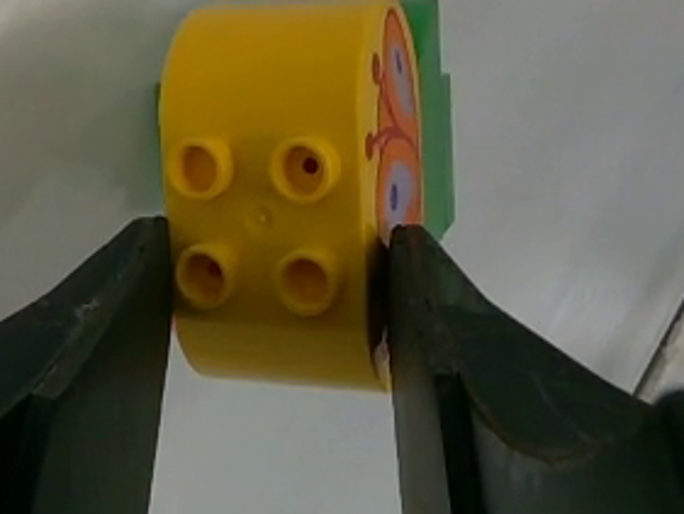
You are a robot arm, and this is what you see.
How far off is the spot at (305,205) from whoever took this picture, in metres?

0.135 metres.

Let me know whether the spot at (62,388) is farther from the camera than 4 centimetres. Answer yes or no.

Yes.

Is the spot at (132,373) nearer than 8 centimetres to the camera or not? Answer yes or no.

No.

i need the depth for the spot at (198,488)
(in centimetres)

25.7 centimetres.

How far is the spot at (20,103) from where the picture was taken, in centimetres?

18.6 centimetres.

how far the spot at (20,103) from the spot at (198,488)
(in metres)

0.118 metres.

